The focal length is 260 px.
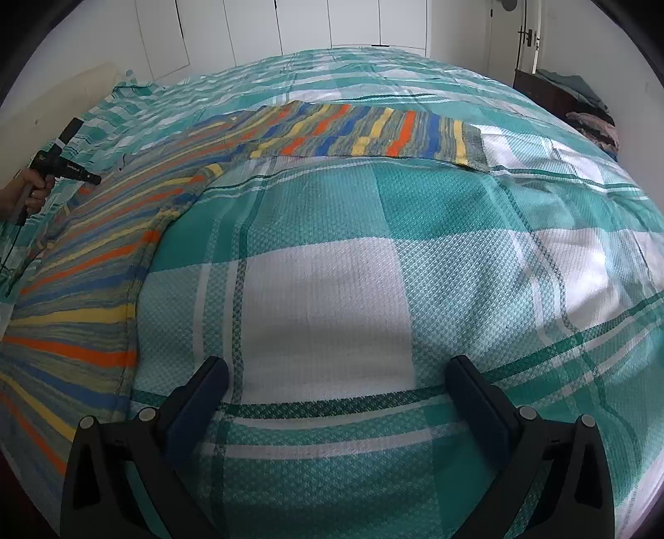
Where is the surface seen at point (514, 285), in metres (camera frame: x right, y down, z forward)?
(0.086, 0.000, 0.102)

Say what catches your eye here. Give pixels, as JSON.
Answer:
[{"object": "sweater", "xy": [83, 265]}]

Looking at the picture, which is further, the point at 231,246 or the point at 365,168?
the point at 365,168

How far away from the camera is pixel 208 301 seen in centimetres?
11.2

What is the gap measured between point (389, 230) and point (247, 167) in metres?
0.144

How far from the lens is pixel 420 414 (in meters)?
0.082

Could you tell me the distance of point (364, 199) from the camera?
14.0cm

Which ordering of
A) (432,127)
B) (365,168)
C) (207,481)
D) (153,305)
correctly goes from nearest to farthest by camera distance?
1. (207,481)
2. (153,305)
3. (365,168)
4. (432,127)

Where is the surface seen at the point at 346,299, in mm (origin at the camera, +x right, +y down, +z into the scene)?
(4, 6, 105)

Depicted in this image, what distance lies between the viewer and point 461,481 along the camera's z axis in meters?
0.062

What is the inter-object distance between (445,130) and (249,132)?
0.215 meters

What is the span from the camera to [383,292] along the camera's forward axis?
0.106m

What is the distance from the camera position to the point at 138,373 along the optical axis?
9.3 centimetres

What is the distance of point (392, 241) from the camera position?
0.400 ft

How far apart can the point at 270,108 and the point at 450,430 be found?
0.391m

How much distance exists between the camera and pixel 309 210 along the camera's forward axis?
139mm

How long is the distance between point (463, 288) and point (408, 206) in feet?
0.191

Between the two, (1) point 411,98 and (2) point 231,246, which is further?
(1) point 411,98
